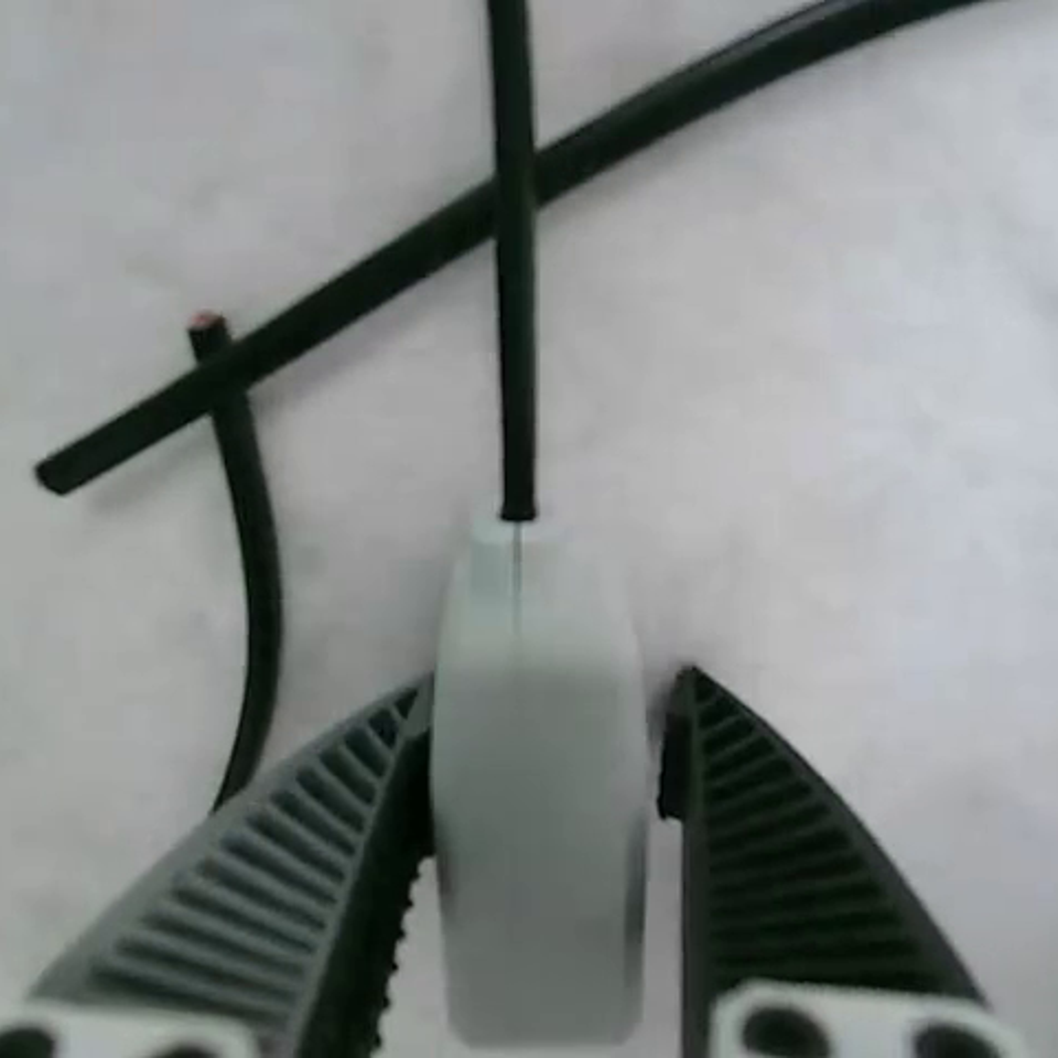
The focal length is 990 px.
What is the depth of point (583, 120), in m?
0.093
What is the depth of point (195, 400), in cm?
10.0
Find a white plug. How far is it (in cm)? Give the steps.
Position in the image: (541, 799)
Endpoints: (433, 783), (649, 783)
Size in pixels = 649 − 433 = 216 px
Physical size ≈ 2.3 cm
Distance = focal length × physical size ÷ size in pixels = 990 × 2.3 ÷ 216 = 10.5 cm
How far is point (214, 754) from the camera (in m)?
0.127
